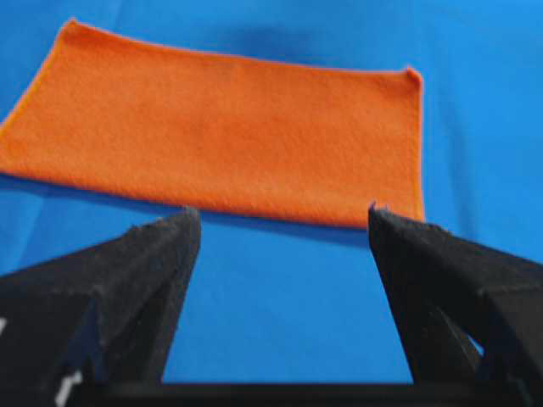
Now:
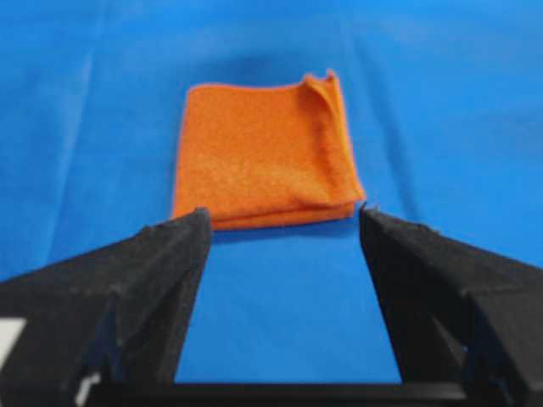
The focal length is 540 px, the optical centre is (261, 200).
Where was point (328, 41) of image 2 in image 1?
[394, 29]
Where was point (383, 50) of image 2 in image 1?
[455, 51]
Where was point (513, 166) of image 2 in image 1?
out of view
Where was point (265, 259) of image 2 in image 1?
[291, 275]
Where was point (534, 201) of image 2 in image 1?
out of view
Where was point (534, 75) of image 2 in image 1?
out of view
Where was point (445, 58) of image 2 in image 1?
[523, 75]
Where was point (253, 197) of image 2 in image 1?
[286, 199]
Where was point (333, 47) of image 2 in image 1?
[398, 36]
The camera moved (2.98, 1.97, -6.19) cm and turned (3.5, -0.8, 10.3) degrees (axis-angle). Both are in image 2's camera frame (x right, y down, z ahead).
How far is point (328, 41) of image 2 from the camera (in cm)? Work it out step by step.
Same point in image 1: (394, 29)
Lens distortion: small
Without the rotation = (394, 29) rotated by (-3.5, 0.8, -10.3) degrees = (370, 43)
Disparity in x = 370 - 328 = 42 px
Pixels from centre = 370 - 261 = 109 px
Depth = (focal length * move right - pixels from centre * move ahead) / disparity = (540 * 2.98 - 109 * (-6.19)) / 42 = (1609.2 - (-674.71)) / 42 = 2283.91 / 42 = 54.4 cm
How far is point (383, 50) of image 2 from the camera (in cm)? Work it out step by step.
Same point in image 1: (455, 51)
Lens distortion: small
Without the rotation = (455, 51) rotated by (-3.5, 0.8, -10.3) degrees = (434, 53)
Disparity in x = 434 - 383 = 51 px
Pixels from centre = 434 - 261 = 173 px
Depth = (focal length * move right - pixels from centre * move ahead) / disparity = (540 * 2.98 - 173 * (-6.19)) / 51 = (1609.2 - (-1070.87)) / 51 = 2680.07 / 51 = 52.6 cm
